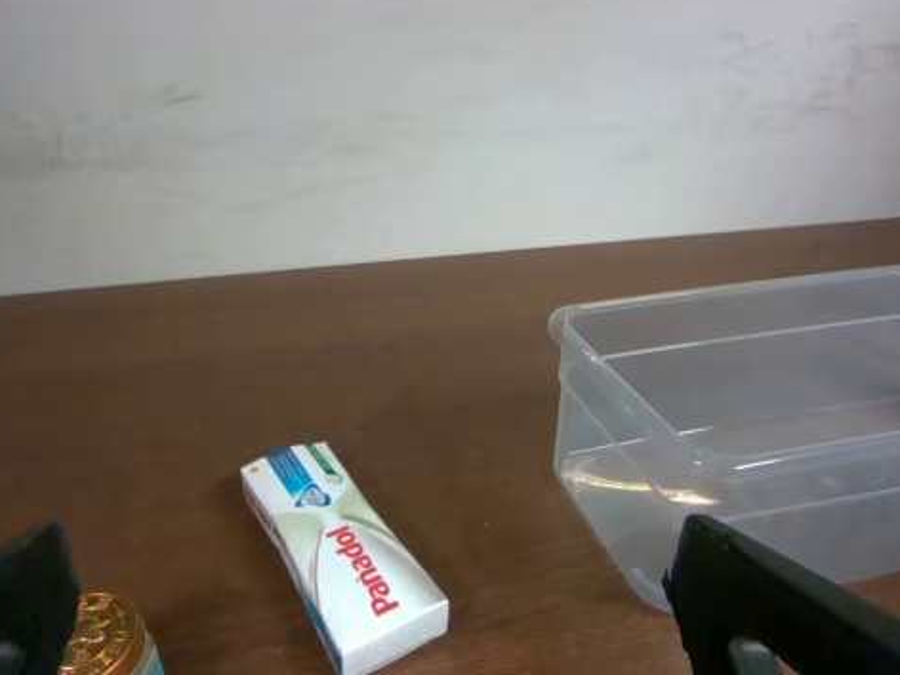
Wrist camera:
Question: For alignment with the gold-capped jar, would you move the gripper left or right?
Answer: The answer is left.

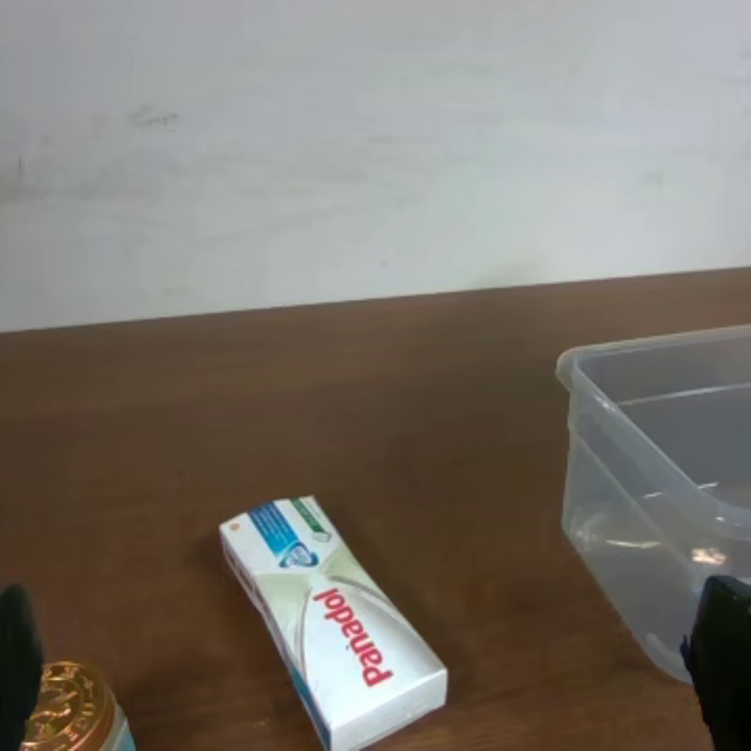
Question: For alignment with the gold-capped jar, would you move the gripper left or right?
Answer: The answer is left.

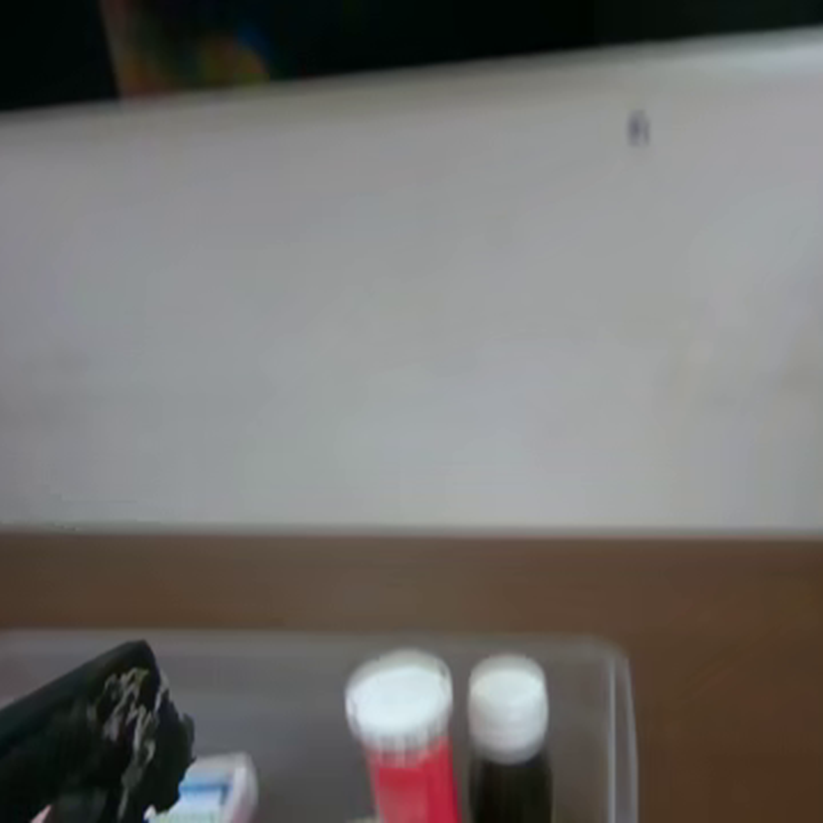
Question: For alignment with the container at pixel column 259, row 682, would you move the gripper left or right?
Answer: The answer is left.

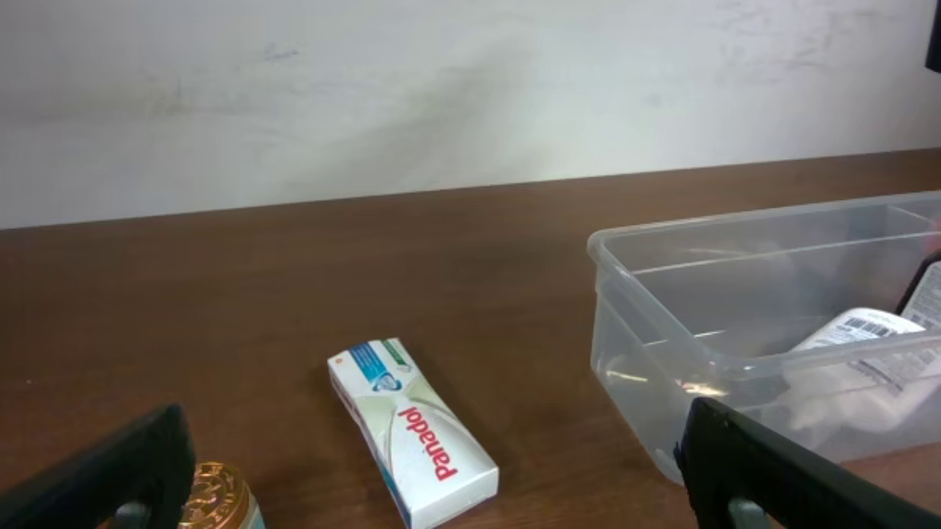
Question: For alignment with the gold-capped jar, would you move the gripper left or right?
Answer: The answer is left.

